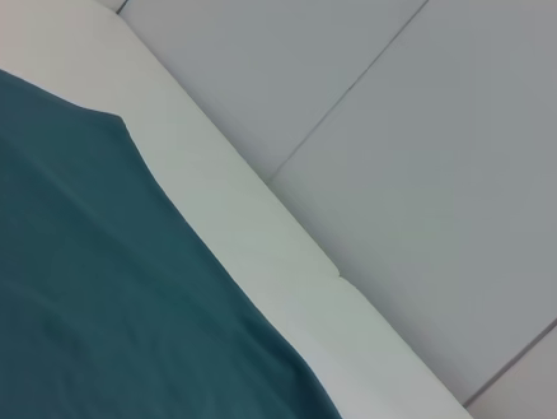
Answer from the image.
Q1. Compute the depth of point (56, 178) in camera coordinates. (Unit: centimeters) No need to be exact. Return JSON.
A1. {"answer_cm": 54}

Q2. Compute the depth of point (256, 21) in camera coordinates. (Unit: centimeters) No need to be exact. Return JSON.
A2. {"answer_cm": 110}

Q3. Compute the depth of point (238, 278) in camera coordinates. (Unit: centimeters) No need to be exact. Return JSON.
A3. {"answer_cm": 66}

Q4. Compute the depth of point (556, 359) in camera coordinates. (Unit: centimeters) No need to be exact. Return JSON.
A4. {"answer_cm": 85}

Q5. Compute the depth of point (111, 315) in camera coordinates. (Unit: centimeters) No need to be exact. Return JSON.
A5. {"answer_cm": 45}

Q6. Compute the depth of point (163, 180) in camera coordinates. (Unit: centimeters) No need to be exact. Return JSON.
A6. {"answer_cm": 72}

